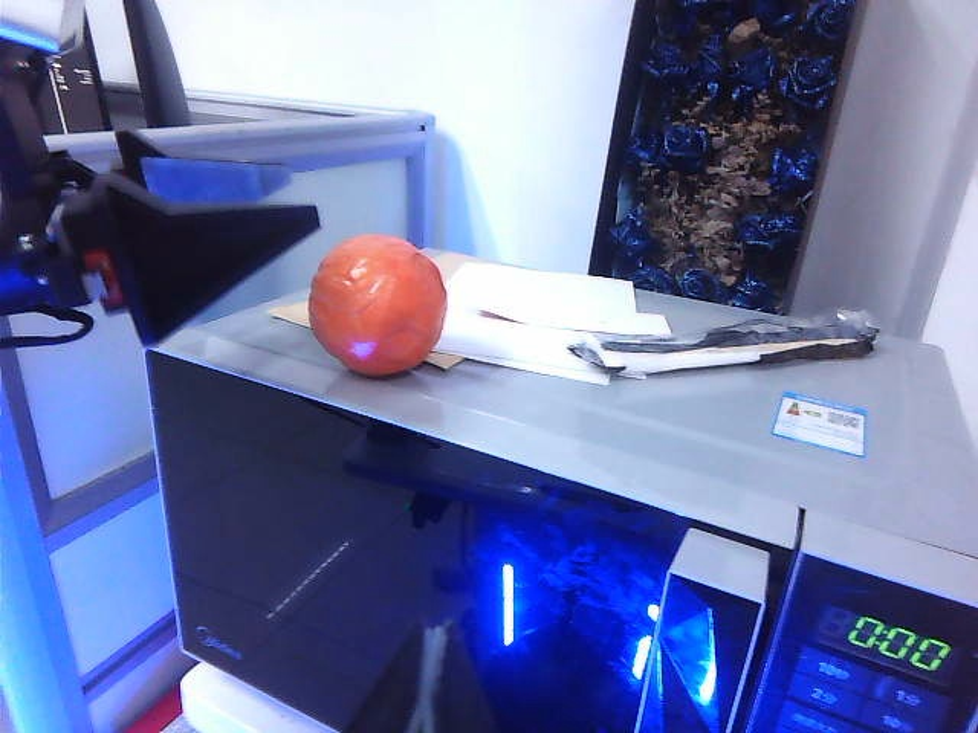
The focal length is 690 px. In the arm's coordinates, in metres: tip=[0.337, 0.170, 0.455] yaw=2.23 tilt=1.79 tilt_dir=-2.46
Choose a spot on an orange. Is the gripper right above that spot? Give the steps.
Orange: pixel (378, 303)
Where the gripper would land: below the image
Gap right in the image ~ -0.057 m
Gap up in the image ~ 0.266 m
Image right, in the arm's axes = (cos(yaw), sin(yaw)) = (cos(2.23), sin(2.23)) = (-0.612, 0.790)
Image up, in the arm's axes = (-sin(yaw), cos(yaw)) = (-0.790, -0.612)
Move = gap right * image right + gap up * image up = -0.057 * (-0.612, 0.790) + 0.266 * (-0.790, -0.612) = (-0.175, -0.208) m
Goal = tip + move = (0.337, 0.170) + (-0.175, -0.208) = (0.162, -0.038) m
Distance to move = sqrt((-0.175)**2 + (-0.208)**2) = 0.272 m
Lined up (within 0.02 m)? 0.272 >= 0.02, so no
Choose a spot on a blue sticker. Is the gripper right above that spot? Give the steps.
Blue sticker: pixel (819, 423)
Where the gripper would land: below the image
Gap right in the image ~ 0.183 m
Gap up in the image ~ 0.274 m
Image right, in the arm's axes = (cos(yaw), sin(yaw)) = (cos(2.23), sin(2.23)) = (-0.612, 0.790)
Image up, in the arm's axes = (-sin(yaw), cos(yaw)) = (-0.790, -0.612)
Move = gap right * image right + gap up * image up = 0.183 * (-0.612, 0.790) + 0.274 * (-0.790, -0.612) = (-0.328, -0.023) m
Goal = tip + move = (0.337, 0.170) + (-0.328, -0.023) = (0.009, 0.147) m
Distance to move = sqrt((-0.328)**2 + (-0.023)**2) = 0.329 m
Lined up (within 0.02 m)? 0.329 >= 0.02, so no
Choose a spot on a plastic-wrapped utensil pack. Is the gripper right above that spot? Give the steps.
Plastic-wrapped utensil pack: pixel (732, 342)
Where the gripper would land: below the image
Gap right in the image ~ 0.159 m
Gap up in the image ~ 0.360 m
Image right, in the arm's axes = (cos(yaw), sin(yaw)) = (cos(2.23), sin(2.23)) = (-0.612, 0.790)
Image up, in the arm's axes = (-sin(yaw), cos(yaw)) = (-0.790, -0.612)
Move = gap right * image right + gap up * image up = 0.159 * (-0.612, 0.790) + 0.360 * (-0.790, -0.612) = (-0.382, -0.095) m
Goal = tip + move = (0.337, 0.170) + (-0.382, -0.095) = (-0.045, 0.075) m
Distance to move = sqrt((-0.382)**2 + (-0.095)**2) = 0.394 m
Lined up (within 0.02 m)? 0.394 >= 0.02, so no
